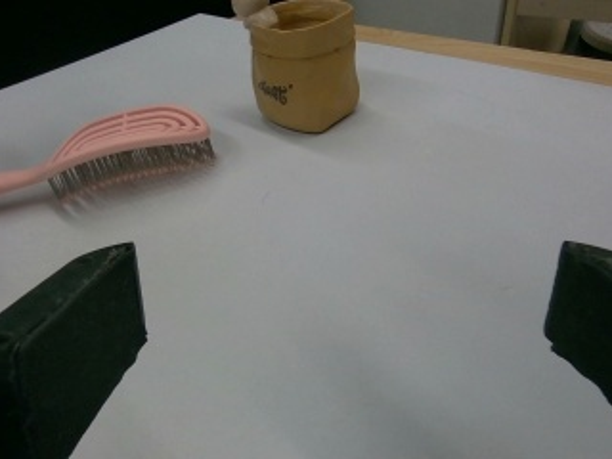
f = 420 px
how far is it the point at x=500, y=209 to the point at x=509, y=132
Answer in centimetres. 8.3 cm
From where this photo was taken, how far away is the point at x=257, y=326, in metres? 0.194 m
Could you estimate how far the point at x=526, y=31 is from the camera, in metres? 1.393 m
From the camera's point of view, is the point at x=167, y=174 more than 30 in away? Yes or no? No
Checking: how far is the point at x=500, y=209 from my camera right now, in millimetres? 229 mm
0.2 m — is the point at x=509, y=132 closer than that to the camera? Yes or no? No
